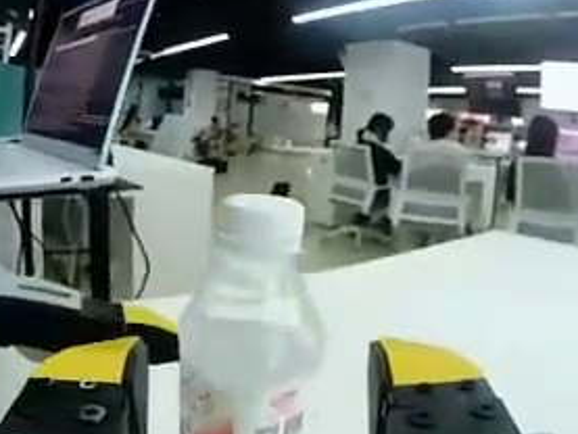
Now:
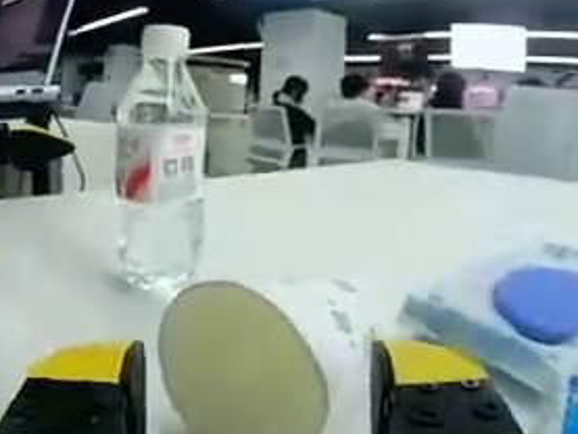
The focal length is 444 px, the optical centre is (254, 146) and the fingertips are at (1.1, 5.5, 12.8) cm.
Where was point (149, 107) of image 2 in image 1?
[238, 327]
